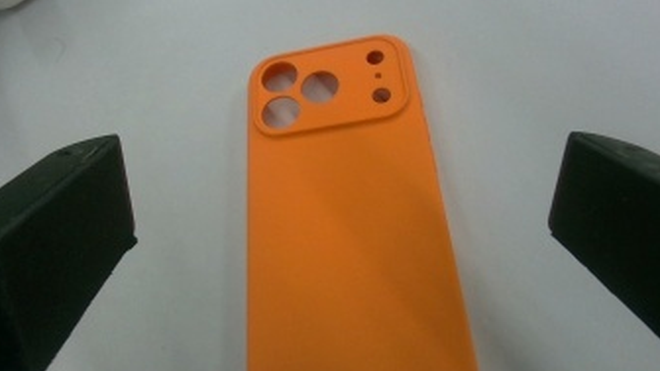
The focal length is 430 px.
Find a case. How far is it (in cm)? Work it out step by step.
Location: (350, 236)
Opposite edges: (248, 213), (444, 213)
Size in the image = 444 - 248 = 196 px
Physical size ~ 7.4 cm
Depth = focal length * physical size / size in the image = 430 * 7.4 / 196 = 16.2 cm
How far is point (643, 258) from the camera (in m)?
0.071
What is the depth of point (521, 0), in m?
0.198
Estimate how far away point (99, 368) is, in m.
0.165
